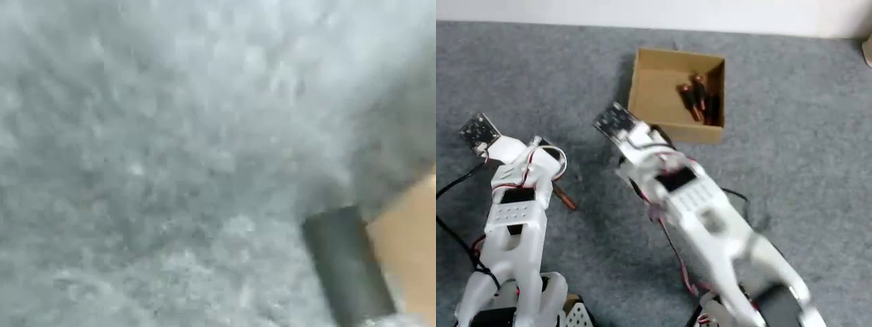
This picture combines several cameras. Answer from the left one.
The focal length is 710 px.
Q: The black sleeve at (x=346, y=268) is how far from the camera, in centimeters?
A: ~19.9 centimeters
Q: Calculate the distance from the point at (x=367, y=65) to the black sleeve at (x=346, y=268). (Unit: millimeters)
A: ~74 millimeters
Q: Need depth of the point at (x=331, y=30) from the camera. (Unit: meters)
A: ~0.239 meters
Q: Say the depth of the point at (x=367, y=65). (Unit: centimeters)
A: ~23.8 centimeters
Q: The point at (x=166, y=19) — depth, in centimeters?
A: ~22.9 centimeters
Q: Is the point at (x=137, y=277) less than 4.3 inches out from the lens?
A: Nope
